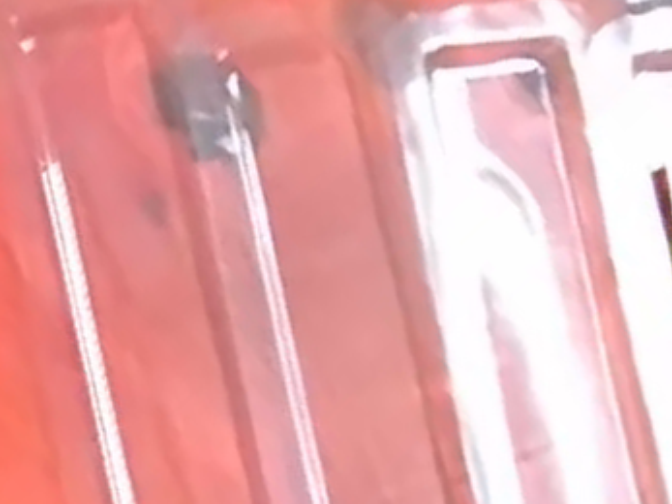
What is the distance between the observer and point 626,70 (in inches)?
12.07

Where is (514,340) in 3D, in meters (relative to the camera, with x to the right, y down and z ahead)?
(0.037, 0.018, 0.296)

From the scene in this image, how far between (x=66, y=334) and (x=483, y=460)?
89 mm

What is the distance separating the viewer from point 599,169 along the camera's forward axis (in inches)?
11.86

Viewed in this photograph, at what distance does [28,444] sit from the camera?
28.6cm

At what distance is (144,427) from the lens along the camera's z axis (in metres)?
0.289

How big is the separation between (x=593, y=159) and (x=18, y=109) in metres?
0.121

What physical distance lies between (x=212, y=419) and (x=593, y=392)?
0.256 feet

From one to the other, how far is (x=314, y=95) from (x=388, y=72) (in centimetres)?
1.7

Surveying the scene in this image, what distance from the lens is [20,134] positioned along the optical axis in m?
0.301

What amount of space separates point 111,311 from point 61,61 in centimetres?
5.5

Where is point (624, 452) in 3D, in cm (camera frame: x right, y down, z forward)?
(5.8, 4.0, 28.9)

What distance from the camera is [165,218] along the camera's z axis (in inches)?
11.82

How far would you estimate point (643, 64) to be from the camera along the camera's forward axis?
307 mm

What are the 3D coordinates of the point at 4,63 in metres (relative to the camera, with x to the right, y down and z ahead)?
(-0.070, -0.040, 0.304)

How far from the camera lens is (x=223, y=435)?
0.289m

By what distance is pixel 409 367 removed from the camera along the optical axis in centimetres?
29.6

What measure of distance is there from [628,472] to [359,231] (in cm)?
7.4
